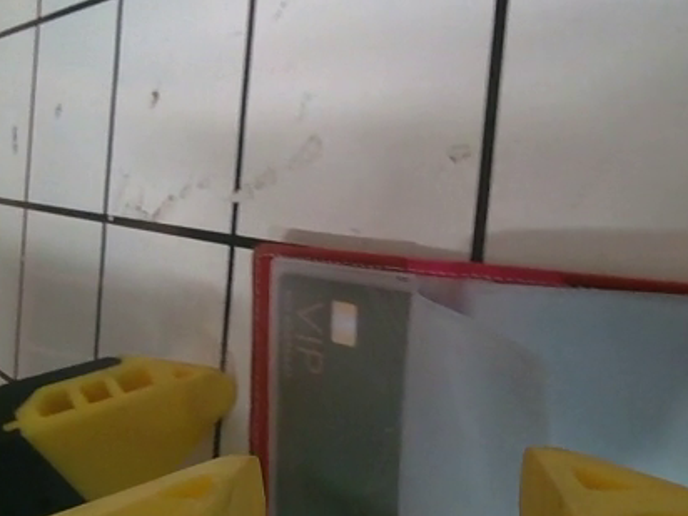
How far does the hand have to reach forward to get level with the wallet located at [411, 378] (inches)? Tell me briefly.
The wallet located at [411, 378]: 2.4 inches.
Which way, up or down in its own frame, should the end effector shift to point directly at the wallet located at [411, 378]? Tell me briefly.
It's down in the gripper's frame.
